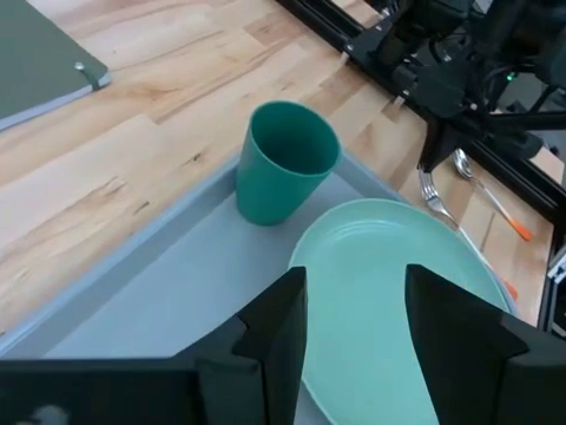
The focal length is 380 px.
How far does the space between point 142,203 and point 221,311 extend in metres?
0.121

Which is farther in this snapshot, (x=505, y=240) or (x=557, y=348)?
(x=505, y=240)

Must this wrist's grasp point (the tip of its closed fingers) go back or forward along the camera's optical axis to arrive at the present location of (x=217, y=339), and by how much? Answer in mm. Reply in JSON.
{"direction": "back", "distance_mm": 42}

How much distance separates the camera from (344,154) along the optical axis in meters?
0.446

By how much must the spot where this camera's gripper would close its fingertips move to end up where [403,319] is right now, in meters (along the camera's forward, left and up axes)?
(0.259, -0.099, -0.086)

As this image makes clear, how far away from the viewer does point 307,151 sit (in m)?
0.355

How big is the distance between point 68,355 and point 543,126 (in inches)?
22.67

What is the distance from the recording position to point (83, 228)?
32.7cm

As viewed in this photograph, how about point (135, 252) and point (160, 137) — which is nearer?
point (135, 252)

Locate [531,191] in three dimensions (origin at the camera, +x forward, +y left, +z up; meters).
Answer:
(0.550, -0.382, 0.032)

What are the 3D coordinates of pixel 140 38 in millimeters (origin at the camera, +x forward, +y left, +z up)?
(464, 164, 203)

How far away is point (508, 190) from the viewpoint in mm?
557

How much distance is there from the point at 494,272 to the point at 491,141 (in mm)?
239

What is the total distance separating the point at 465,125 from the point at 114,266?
0.368 metres

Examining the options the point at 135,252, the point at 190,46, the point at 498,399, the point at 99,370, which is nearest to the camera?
the point at 99,370

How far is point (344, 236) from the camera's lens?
392 mm

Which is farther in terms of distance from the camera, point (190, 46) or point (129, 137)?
point (190, 46)

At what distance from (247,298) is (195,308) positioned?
0.044 m

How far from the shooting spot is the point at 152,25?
48.3cm

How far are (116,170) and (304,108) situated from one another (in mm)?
181

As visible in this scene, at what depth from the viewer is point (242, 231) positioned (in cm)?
37.0

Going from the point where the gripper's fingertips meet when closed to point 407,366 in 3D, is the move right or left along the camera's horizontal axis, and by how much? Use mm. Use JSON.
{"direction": "right", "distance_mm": 93}

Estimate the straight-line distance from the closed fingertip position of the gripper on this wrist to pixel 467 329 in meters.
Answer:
0.043

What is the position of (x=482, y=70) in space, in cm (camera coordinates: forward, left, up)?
(35.7, -19.6, 14.0)

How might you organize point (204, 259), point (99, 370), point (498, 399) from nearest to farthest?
point (99, 370) < point (498, 399) < point (204, 259)

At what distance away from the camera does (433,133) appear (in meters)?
0.437

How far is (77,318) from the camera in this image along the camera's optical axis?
0.929ft
